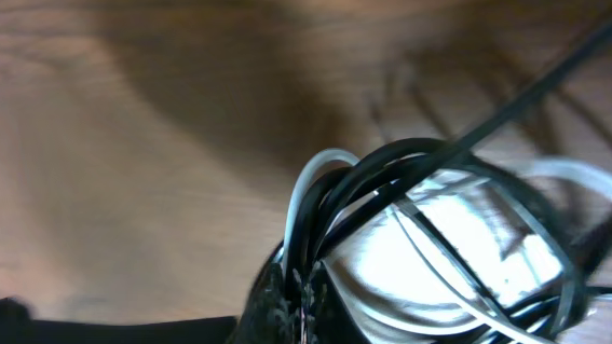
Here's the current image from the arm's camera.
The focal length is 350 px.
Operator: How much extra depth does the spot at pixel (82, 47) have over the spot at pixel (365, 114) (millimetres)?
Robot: 63 mm
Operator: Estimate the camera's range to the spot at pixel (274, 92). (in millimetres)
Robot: 152 mm
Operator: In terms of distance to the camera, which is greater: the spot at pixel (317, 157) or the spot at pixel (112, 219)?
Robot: the spot at pixel (112, 219)
